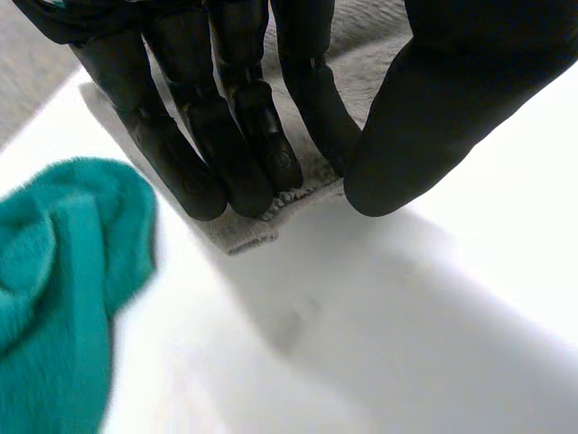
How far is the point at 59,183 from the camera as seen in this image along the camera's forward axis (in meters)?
0.271
